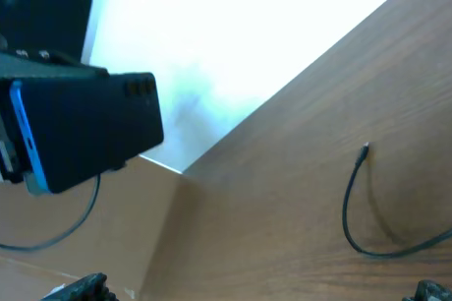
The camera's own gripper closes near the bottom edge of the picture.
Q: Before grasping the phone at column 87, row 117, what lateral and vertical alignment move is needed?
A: left: 0.136 metres and up: 0.011 metres
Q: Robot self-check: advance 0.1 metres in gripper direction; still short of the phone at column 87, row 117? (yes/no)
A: yes
